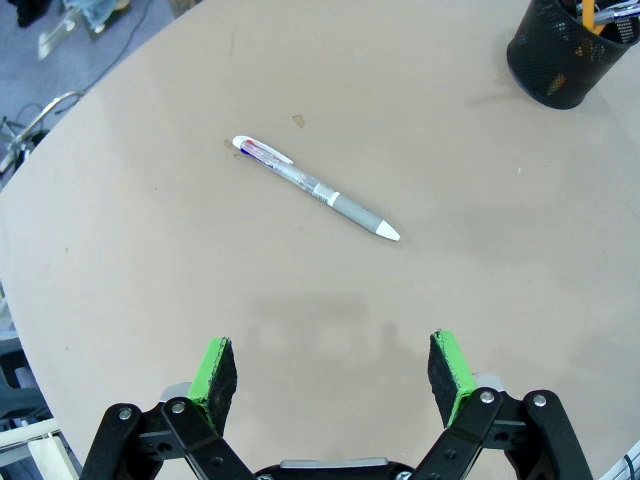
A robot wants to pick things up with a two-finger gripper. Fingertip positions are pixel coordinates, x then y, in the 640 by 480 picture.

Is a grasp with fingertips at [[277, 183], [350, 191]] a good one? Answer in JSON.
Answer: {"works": false, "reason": "slips"}

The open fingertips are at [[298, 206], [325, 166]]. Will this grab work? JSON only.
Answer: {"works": true}

